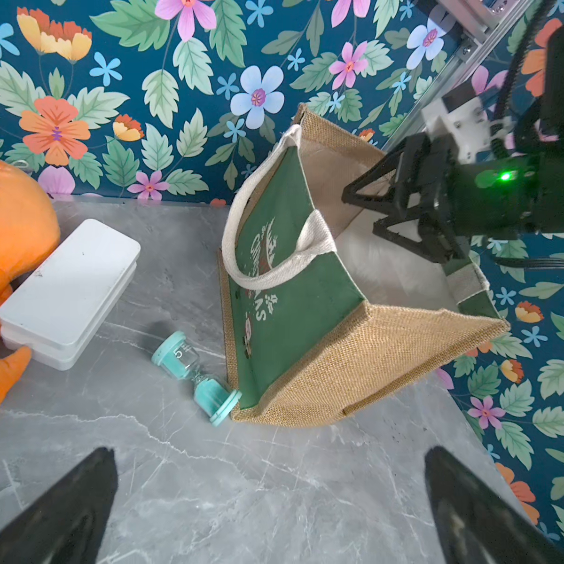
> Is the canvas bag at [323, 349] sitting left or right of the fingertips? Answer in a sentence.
Compared with the jaws, the canvas bag at [323, 349] is off to the right.
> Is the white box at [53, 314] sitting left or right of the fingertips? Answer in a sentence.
Compared with the jaws, the white box at [53, 314] is off to the left.
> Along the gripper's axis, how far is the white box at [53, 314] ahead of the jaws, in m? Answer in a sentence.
To be level with the white box at [53, 314], the gripper must still advance 0.181m.
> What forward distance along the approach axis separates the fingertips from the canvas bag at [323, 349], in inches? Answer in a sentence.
The fingertips would come level with the canvas bag at [323, 349] after a forward move of 5.7in.
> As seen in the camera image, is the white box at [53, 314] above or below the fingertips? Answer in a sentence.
In the camera image, the white box at [53, 314] is above the fingertips.
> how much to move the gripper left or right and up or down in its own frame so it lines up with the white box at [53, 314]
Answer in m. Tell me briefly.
You'd move 0.200m left and 0.064m down.
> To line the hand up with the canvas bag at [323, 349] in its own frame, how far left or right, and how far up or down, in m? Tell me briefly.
Shift 0.039m right and 0.074m down.
